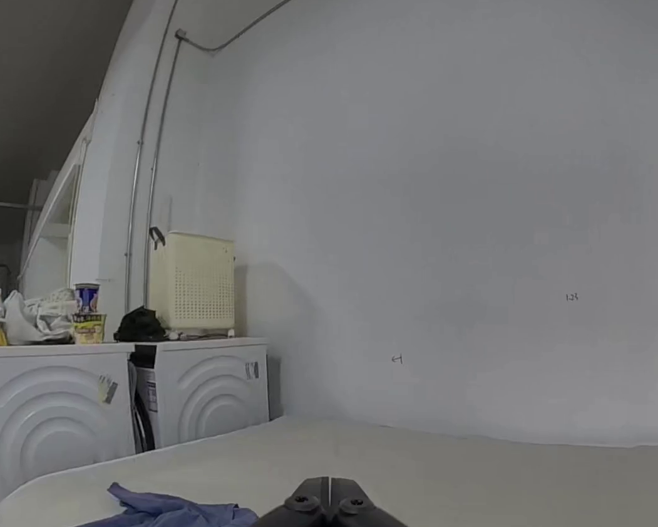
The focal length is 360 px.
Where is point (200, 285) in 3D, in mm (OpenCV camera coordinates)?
(-605, 90, 1602)

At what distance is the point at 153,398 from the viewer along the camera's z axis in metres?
1.092

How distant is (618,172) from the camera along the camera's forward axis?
0.904 meters

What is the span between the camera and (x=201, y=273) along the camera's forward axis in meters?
1.617

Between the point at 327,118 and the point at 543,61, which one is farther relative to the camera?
the point at 327,118

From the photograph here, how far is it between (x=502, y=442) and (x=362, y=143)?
131.5cm

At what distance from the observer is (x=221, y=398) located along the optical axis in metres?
1.306

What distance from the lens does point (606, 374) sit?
839 mm

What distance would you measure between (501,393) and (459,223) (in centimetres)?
61.2

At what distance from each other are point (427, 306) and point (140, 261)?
66.22 inches

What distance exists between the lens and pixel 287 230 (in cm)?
177.7

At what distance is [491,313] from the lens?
1117 millimetres

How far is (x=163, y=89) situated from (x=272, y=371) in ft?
6.884

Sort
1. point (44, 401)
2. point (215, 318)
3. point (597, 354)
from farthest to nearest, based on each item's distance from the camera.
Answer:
point (215, 318) → point (597, 354) → point (44, 401)

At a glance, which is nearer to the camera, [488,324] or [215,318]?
[488,324]

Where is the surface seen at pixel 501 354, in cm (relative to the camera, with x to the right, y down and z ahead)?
(57.7, 28.6, 107.0)

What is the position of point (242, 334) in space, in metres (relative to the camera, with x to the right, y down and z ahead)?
(-0.477, 0.384, 1.891)

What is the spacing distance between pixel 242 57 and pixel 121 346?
2250mm

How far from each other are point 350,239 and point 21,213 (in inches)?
332.05

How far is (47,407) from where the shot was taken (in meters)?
0.780

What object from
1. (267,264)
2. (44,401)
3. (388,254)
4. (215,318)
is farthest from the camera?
(267,264)

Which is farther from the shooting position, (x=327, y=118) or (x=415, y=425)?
(x=327, y=118)

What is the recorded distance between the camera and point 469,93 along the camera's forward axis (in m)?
1.272
